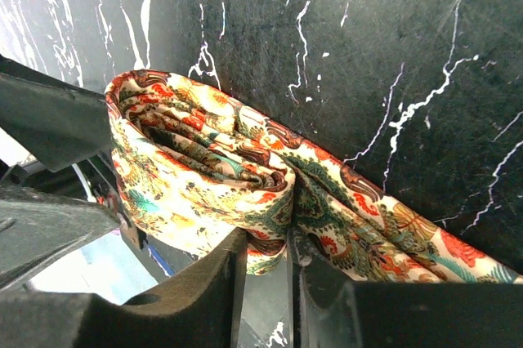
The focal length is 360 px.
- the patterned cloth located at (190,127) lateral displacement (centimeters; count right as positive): -3.2
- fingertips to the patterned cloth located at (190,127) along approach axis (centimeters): 3.7
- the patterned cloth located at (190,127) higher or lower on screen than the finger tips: higher
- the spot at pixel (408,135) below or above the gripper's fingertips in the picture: above
